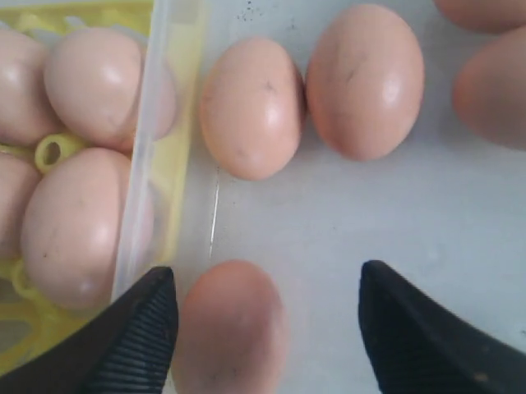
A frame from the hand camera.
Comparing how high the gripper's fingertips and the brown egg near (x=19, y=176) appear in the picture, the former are lower.
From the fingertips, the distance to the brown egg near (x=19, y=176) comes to 4 inches.
